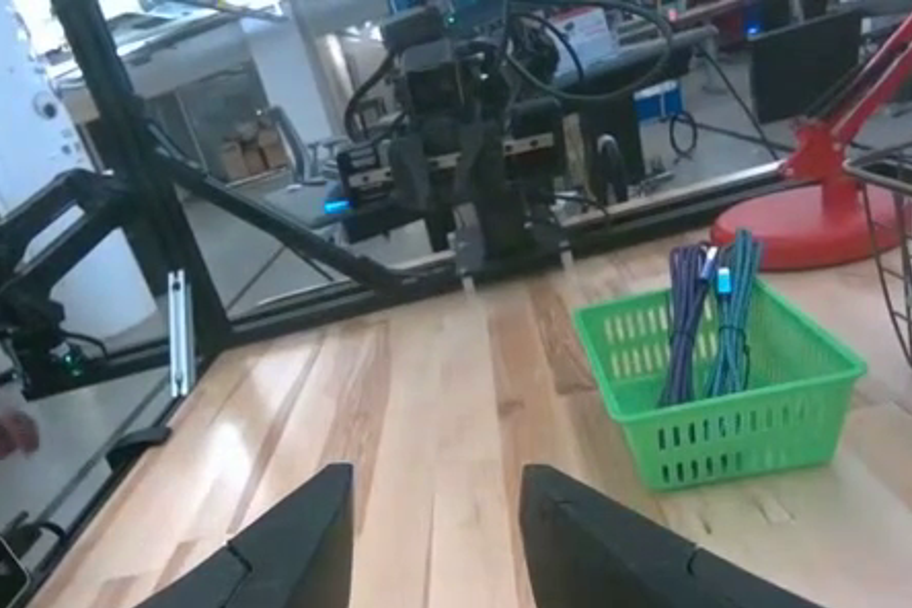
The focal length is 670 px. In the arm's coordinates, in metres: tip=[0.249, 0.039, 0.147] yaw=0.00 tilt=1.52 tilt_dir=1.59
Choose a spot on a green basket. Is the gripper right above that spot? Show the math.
Green basket: pixel (765, 430)
Spot straight below the gripper: below the picture
Gap right in the picture ≈ 0.143 m
Gap up in the picture ≈ 0.184 m
Picture right, in the arm's axes = (cos(yaw), sin(yaw)) = (cos(0.00), sin(0.00)) = (1.000, 0.000)
Picture up, in the arm's axes = (-sin(yaw), cos(yaw)) = (0.000, 1.000)
Move = gap right · picture right + gap up · picture up = 0.143 · (1.000, 0.000) + 0.184 · (0.000, 1.000) = (0.143, 0.184) m
Target = tip + move = (0.249, 0.039) + (0.143, 0.184) = (0.392, 0.223) m
Length of the move = √(0.143² + 0.184²) = 0.233 m
Lined up (within 0.02 m)? 0.233 ≥ 0.02, so no
